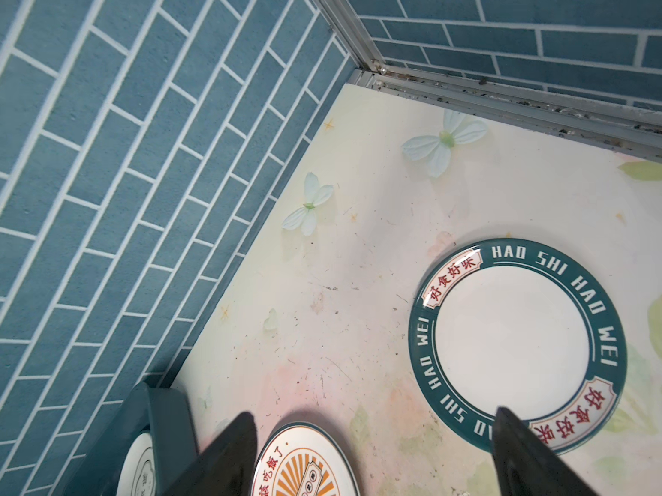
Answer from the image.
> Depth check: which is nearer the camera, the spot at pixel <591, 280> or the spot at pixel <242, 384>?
The nearer one is the spot at pixel <591, 280>.
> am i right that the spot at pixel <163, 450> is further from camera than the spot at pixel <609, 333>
Yes
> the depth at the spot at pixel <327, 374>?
Close to 15.1 inches.
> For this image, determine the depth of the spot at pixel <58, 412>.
Approximately 21.9 inches.
